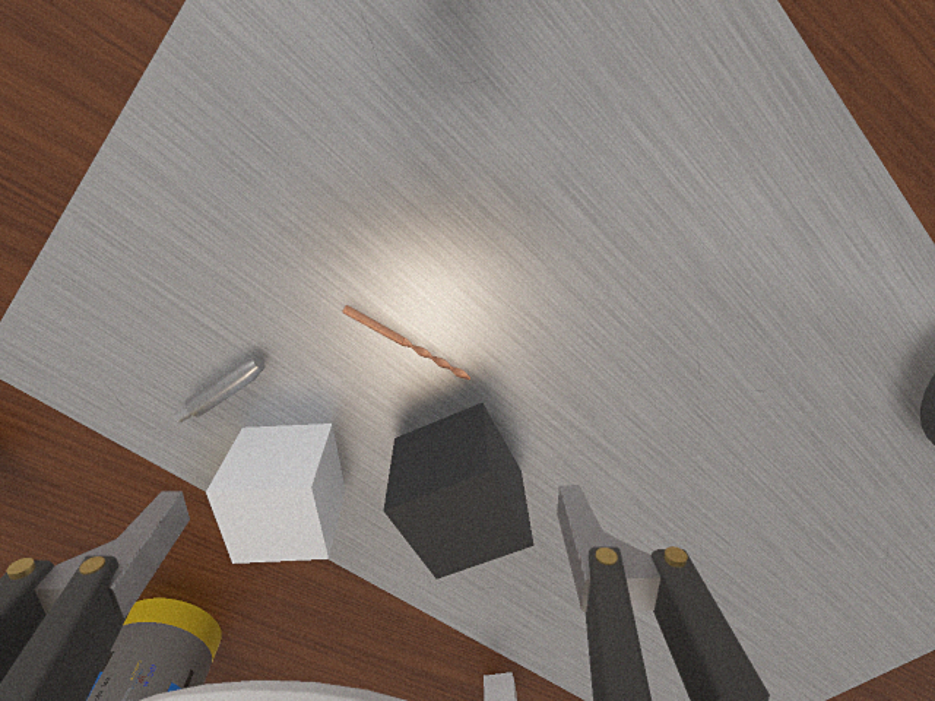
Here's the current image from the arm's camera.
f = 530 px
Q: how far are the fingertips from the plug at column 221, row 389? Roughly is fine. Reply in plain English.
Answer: My estimate: 12 cm.
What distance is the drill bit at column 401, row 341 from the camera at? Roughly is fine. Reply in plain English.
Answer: Maybe 23 cm.
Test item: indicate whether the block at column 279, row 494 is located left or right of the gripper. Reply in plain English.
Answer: For the block at column 279, row 494, it's left.
